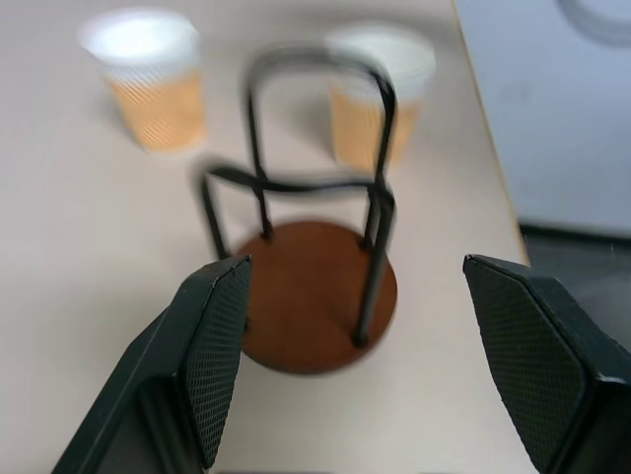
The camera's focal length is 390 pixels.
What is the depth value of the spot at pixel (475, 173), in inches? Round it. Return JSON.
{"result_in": 12}
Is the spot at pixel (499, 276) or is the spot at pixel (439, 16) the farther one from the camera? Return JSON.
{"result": "spot at pixel (439, 16)"}
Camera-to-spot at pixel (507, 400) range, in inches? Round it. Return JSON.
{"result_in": 3}
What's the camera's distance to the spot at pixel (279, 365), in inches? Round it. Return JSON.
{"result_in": 8}
